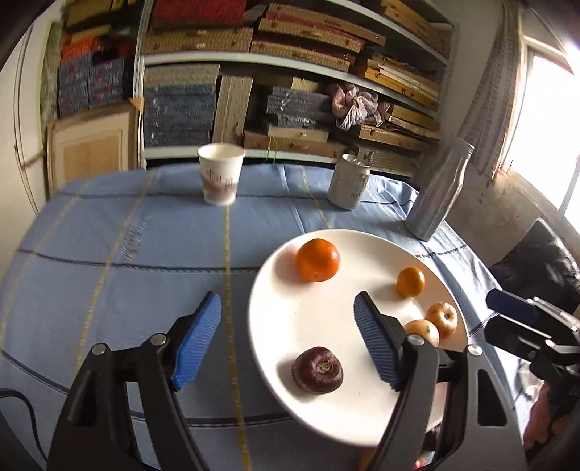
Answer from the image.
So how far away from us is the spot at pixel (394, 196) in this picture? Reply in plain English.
I'd say 19.6 inches.

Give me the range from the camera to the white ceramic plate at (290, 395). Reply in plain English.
The camera is 5.2 inches from the white ceramic plate at (290, 395).

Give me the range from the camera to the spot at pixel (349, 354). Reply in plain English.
Approximately 7.3 inches.

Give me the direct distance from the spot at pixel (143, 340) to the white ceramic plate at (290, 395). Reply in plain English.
Just about 5.5 inches.

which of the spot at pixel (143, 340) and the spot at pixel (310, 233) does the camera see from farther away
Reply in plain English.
the spot at pixel (310, 233)

